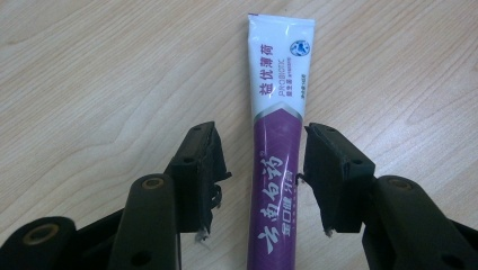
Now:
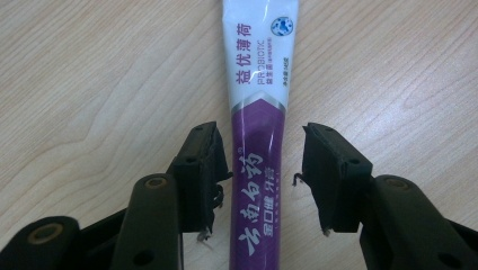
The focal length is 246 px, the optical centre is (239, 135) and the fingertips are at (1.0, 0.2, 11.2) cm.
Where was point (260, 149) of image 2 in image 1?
[280, 152]
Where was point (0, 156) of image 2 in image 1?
[34, 155]
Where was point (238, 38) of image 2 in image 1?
[261, 57]
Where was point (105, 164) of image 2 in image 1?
[131, 166]
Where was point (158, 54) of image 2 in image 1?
[187, 68]
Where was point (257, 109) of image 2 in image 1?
[278, 117]
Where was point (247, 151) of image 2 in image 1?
[268, 154]
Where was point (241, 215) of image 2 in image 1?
[261, 214]
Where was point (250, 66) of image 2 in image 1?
[272, 80]
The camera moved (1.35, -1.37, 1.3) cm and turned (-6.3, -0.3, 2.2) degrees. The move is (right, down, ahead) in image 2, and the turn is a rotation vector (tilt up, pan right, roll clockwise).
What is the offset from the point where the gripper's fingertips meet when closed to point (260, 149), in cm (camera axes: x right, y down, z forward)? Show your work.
Same point in image 1: (280, 152)
Lens distortion: small
Corrected for the turn = (280, 152) rotated by (6.3, 0.3, -2.2) degrees = (281, 123)
Parallax in y = 123 - 149 = -26 px
Pixels from centre = 123 - 135 = -12 px
Depth = (focal length · move down - pixels from centre · move ahead) / parallax = (246 · (-1.37) - (-12) · 1.3) / (-26) = (-337.02 - (-15.6)) / (-26) = -321.42 / (-26) = 12.4 cm
Right of the camera = (x - centre x) · depth / focal length = (260 - 239) · 12.4 / 246 = 1.1 cm
Down from the camera = (y - centre y) · depth / focal length = (149 - 135) · 12.4 / 246 = 0.7 cm
Offset = (right, down, depth) - fingertips = (1.1, 0.7, 12.4) - (1.0, 0.2, 11.2) = (0.1, 0.5, 1.2) cm
If I closed now, would that point be between the fingertips? maybe
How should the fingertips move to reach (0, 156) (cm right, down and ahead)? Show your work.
Same point in image 1: (34, 155)
Lens distortion: small
Corrected for the turn = (34, 155) rotated by (6.3, 0.3, -2.2) degrees = (37, 136)
Parallax in x = 37 - 0 = 37 px
Pixels from centre = 37 - 239 = -202 px
Depth = (focal length · move right - pixels from centre · move ahead) / parallax = (246 · 1.35 - (-202) · 1.3) / 37 = (332.1 - (-262.6)) / 37 = 594.7 / 37 = 16.1 cm
Right of the camera ≈ -15.8 cm
Down from the camera ≈ 1.4 cm
Offset = (right, down, depth) - fingertips = (-15.8, 1.4, 16.1) - (1.0, 0.2, 11.2) = (-16.8, 1.2, 4.9) cm
If I closed now, would that point be between the fingertips? no
